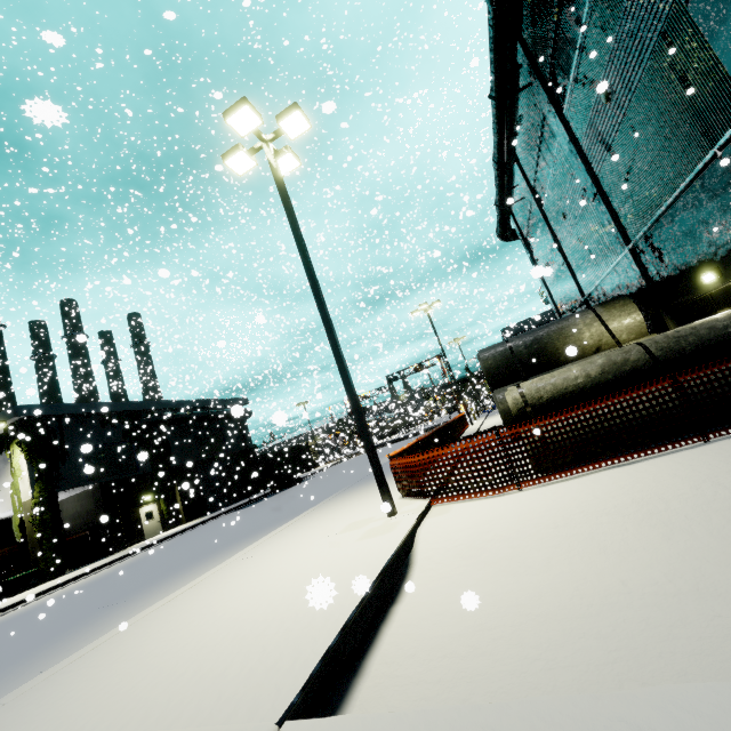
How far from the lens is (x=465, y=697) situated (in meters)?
2.91

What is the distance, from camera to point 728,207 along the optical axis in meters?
8.30

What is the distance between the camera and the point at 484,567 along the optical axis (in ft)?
16.0

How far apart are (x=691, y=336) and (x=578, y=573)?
5.75 m

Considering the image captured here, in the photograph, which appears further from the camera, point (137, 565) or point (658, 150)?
point (137, 565)

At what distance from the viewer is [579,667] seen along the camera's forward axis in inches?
110

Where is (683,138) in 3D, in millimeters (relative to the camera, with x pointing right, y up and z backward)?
(7615, 5428, -8750)

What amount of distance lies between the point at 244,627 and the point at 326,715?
5.75 feet

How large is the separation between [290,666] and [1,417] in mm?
29254

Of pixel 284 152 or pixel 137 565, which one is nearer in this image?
pixel 284 152

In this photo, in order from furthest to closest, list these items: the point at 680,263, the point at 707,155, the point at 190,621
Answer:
1. the point at 680,263
2. the point at 707,155
3. the point at 190,621

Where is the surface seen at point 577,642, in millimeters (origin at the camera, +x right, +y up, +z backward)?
(1775, -2321, -3062)

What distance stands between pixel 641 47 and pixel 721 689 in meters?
12.7

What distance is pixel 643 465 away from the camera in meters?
5.87

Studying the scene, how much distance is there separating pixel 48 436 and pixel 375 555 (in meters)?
27.9

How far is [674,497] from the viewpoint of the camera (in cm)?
448

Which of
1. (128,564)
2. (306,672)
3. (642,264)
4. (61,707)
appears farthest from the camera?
(128,564)

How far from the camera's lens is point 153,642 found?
5199mm

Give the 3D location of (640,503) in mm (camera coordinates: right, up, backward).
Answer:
(3485, -1746, -4637)

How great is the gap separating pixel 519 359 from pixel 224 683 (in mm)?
13056

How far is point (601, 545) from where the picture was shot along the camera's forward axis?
14.2 ft

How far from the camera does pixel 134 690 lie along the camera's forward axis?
395 cm

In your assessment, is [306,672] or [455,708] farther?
[306,672]
